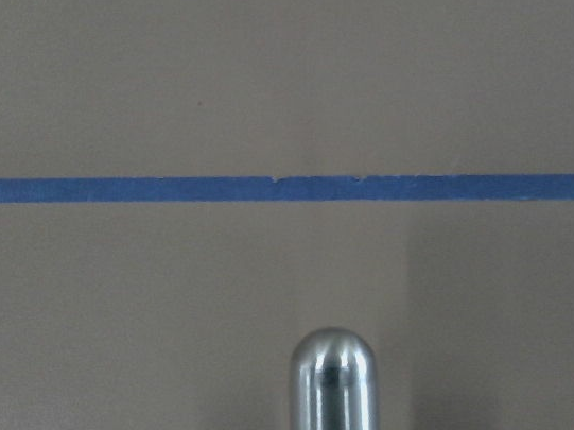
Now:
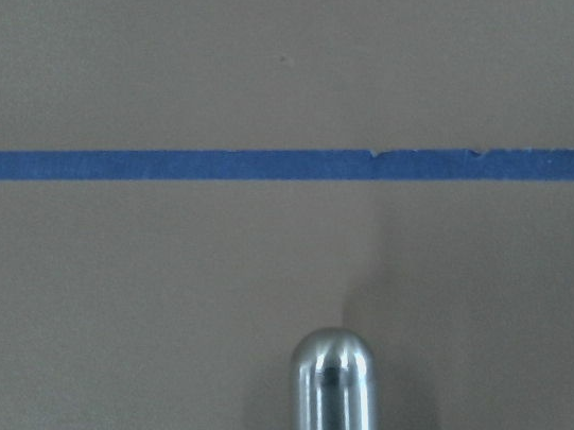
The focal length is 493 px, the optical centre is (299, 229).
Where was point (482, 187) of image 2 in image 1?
[361, 206]
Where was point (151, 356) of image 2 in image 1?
[96, 347]
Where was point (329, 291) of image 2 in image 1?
[241, 292]
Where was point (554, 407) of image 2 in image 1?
[424, 384]
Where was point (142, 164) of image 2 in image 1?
[87, 189]
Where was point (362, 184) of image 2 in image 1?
[266, 204]
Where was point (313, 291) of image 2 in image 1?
[228, 292]
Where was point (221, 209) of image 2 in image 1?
[152, 226]
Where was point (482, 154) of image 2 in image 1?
[360, 180]
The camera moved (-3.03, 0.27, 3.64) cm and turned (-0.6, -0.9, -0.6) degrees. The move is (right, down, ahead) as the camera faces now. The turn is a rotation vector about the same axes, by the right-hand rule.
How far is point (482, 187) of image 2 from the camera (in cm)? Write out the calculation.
Match in image 1: (361, 206)
Lens distortion: small
With the camera's turn undone = (361, 206) rotated by (0.6, 0.9, 0.6) degrees = (369, 201)
Parallax in x = 369 − 482 = -113 px
Pixels from centre = 369 − 299 = 70 px
Depth = (focal length × move right − pixels from centre × move ahead) ÷ parallax = (493 × (-3.03) − 70 × 3.64) ÷ (-113) = (-1493.79 − 254.8) ÷ (-113) = -1748.59 ÷ (-113) = 15.5 cm
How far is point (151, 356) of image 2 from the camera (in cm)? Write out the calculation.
Match in image 1: (96, 347)
Lens distortion: small
With the camera's turn undone = (96, 347) rotated by (0.6, 0.9, 0.6) degrees = (104, 339)
Parallax in x = 104 − 151 = -47 px
Pixels from centre = 104 − 299 = -195 px
Depth = (focal length × move right − pixels from centre × move ahead) ÷ parallax = (493 × (-3.03) − (-195) × 3.64) ÷ (-47) = (-1493.79 − (-709.8)) ÷ (-47) = -783.99 ÷ (-47) = 16.7 cm
